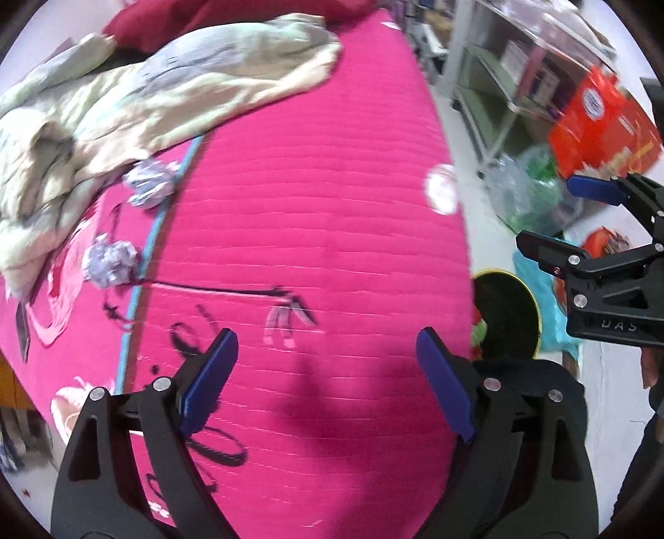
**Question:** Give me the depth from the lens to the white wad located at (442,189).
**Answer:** about 241mm

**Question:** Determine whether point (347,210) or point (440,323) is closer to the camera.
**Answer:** point (440,323)

